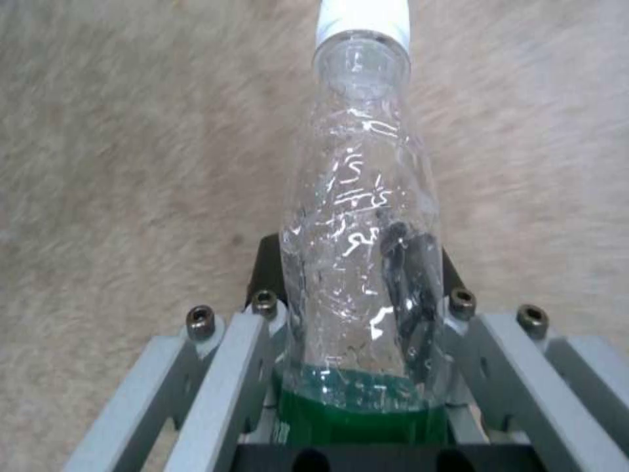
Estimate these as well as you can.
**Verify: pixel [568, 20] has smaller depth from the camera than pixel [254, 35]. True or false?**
False

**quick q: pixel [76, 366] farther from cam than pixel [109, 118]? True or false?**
False

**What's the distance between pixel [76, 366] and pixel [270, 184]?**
97 mm

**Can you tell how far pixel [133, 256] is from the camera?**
138 mm

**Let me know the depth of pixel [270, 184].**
156 mm

